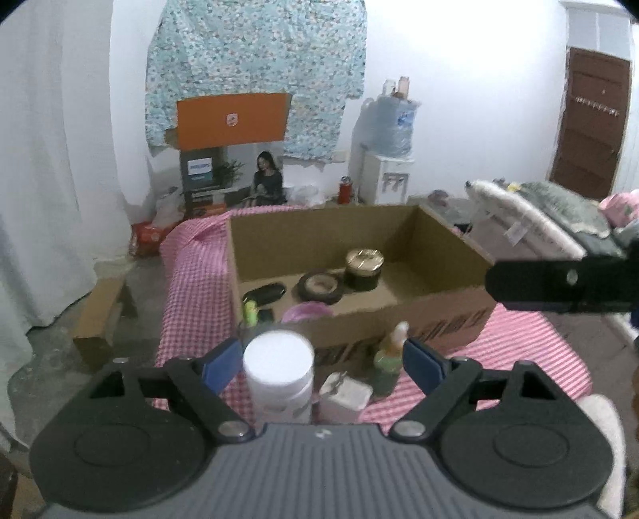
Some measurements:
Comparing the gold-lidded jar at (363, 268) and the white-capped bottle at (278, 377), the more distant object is the gold-lidded jar.
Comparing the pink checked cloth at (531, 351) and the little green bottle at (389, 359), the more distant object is the pink checked cloth.
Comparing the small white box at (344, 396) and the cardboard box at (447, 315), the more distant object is the cardboard box.
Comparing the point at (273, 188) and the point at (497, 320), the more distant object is the point at (273, 188).
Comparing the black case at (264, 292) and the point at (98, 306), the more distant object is the point at (98, 306).
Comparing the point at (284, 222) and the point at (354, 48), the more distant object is the point at (354, 48).
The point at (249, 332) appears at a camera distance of 23 centimetres.
